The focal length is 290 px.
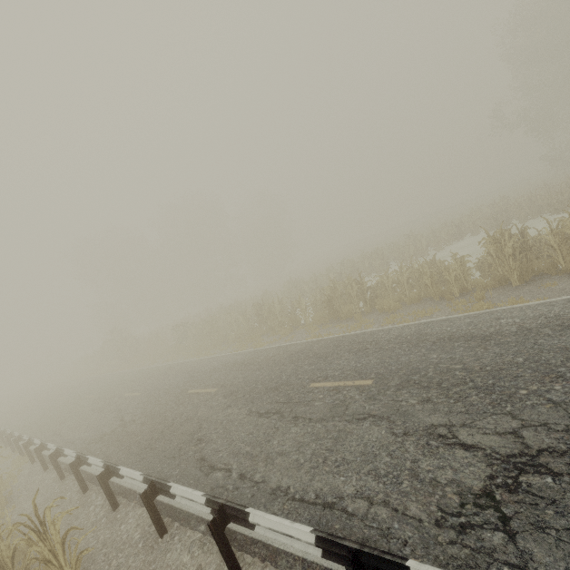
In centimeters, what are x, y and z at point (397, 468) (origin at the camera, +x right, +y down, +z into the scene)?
(165, 270, 429)

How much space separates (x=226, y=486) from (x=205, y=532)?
0.74 meters

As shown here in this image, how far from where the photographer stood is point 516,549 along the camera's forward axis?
9.50 feet

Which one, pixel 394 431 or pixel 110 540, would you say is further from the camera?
pixel 110 540

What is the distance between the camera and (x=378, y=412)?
5.62 meters

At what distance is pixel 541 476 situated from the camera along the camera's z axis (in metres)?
3.41

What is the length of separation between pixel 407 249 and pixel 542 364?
16.9 m

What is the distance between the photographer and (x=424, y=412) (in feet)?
16.8

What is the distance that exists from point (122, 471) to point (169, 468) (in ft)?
3.42

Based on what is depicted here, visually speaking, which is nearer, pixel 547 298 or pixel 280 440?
pixel 280 440

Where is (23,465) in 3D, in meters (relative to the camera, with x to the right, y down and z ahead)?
(-10.34, 7.11, 11.48)

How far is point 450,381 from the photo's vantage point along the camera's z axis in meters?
5.64

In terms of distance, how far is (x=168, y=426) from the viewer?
353 inches

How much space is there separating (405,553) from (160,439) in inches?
284

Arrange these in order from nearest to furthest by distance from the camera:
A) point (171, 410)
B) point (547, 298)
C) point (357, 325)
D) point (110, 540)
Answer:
point (110, 540) → point (547, 298) → point (171, 410) → point (357, 325)

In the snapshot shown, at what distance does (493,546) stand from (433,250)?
77.1 feet

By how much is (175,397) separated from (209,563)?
770 cm

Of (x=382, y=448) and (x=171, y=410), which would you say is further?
(x=171, y=410)

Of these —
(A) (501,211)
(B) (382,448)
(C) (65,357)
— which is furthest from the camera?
(C) (65,357)

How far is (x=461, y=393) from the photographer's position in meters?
5.21

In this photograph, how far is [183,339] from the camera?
80.2 feet

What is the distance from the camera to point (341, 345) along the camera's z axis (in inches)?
387
